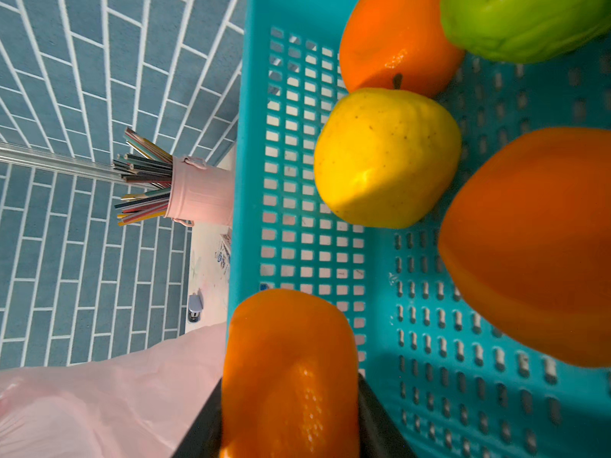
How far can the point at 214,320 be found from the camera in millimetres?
491

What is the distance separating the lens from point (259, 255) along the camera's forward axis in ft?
0.533

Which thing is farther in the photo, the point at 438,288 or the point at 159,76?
the point at 159,76

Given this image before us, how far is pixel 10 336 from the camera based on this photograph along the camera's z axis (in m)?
0.520

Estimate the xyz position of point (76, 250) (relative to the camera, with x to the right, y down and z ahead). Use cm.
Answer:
(-58.9, 5.3, 61.8)

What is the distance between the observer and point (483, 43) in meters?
0.113

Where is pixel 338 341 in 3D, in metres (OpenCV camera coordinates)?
(0.010, 0.034, 0.083)

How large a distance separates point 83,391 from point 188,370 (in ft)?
0.242

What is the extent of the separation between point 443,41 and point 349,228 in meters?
0.110

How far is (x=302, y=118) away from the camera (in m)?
0.191

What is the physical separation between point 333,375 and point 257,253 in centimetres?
9.7

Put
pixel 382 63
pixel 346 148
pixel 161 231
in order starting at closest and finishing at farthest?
pixel 346 148
pixel 382 63
pixel 161 231

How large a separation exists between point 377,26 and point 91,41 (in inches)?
15.41

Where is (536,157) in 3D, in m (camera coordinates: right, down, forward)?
(0.077, -0.022, 0.093)

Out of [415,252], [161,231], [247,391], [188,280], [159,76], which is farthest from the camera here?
[161,231]

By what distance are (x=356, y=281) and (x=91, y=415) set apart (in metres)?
0.200

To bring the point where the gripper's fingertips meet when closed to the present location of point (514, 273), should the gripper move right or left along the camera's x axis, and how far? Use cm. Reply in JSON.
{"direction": "right", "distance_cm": 7.8}

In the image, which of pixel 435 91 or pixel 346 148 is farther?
pixel 435 91

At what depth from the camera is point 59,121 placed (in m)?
0.489

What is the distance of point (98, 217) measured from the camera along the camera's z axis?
66.0 cm

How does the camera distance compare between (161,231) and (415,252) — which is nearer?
(415,252)

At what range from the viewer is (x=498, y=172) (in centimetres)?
10.1

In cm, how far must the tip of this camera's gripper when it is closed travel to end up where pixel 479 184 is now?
10.3

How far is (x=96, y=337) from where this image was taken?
612 mm

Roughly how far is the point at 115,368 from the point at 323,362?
0.216m

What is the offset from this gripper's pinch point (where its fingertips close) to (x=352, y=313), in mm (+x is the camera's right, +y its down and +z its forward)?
(40, 2, 91)

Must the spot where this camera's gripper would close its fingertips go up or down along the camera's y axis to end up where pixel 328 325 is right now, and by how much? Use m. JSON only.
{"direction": "up", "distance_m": 0.025}
